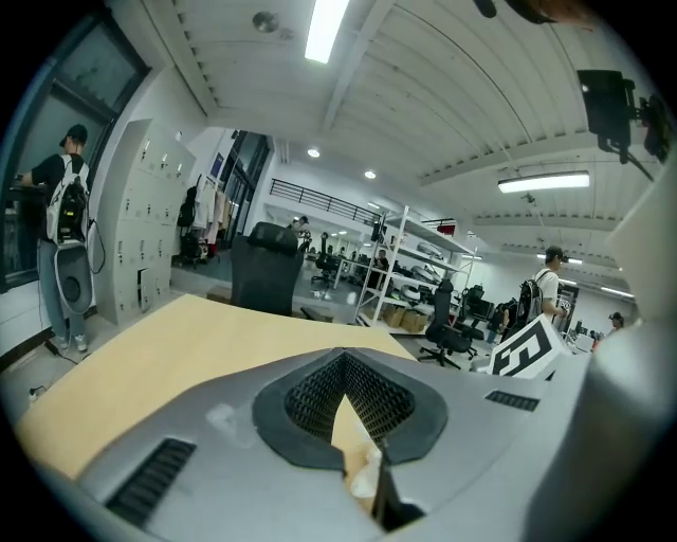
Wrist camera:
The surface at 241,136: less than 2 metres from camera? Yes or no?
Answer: no
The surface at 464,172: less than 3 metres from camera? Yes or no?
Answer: yes
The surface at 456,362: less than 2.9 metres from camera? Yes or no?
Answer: yes
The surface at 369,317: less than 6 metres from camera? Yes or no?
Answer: yes
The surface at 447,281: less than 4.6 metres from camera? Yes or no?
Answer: yes
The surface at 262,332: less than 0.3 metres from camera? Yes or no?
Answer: no
